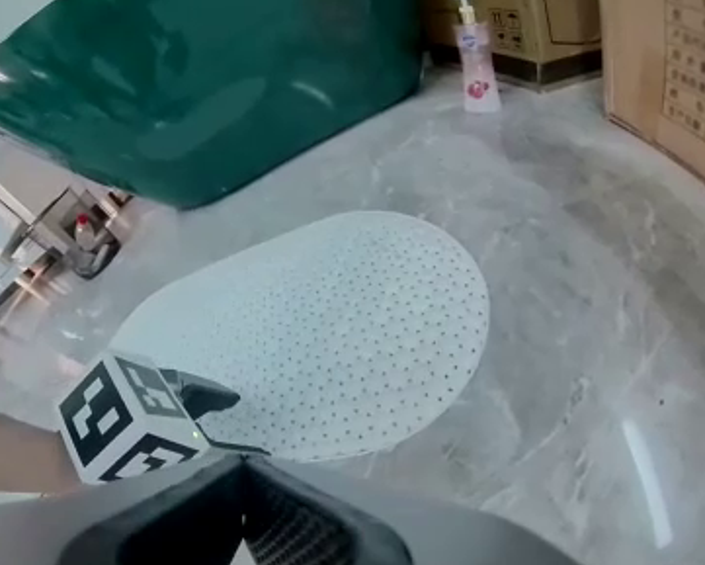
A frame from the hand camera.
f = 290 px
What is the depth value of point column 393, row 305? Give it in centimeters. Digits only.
36.5

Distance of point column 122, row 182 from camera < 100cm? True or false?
true

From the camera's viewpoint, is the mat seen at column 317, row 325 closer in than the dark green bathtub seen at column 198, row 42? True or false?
true

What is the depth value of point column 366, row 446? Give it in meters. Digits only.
0.266

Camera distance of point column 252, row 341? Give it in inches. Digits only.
15.0

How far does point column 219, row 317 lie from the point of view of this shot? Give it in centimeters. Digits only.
43.0

